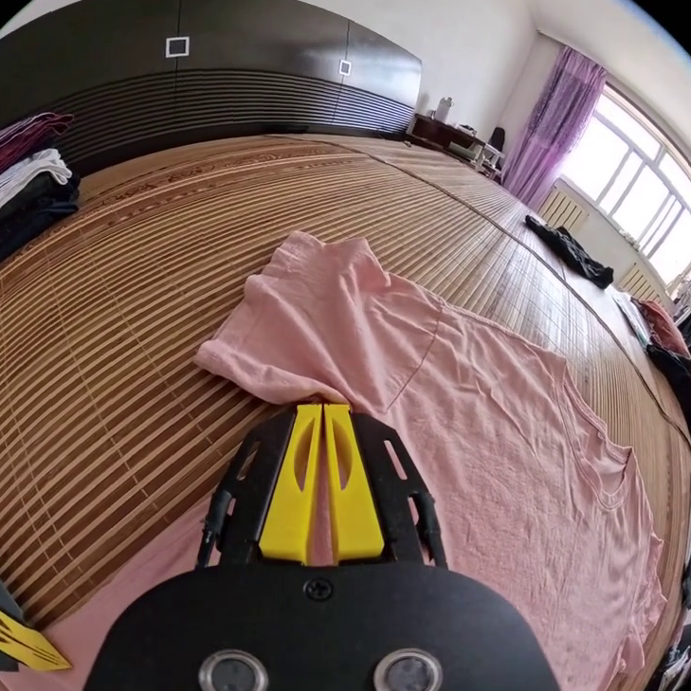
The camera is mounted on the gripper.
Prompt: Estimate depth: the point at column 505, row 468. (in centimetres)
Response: 19.9 cm.

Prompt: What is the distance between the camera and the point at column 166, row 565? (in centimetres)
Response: 9.7 cm.

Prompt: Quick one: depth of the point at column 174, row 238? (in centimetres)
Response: 26.6 cm.

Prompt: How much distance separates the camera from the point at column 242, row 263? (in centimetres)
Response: 26.5 cm.

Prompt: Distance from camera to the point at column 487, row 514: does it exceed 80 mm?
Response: Yes.

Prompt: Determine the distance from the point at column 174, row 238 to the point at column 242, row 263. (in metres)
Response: 0.101 m.

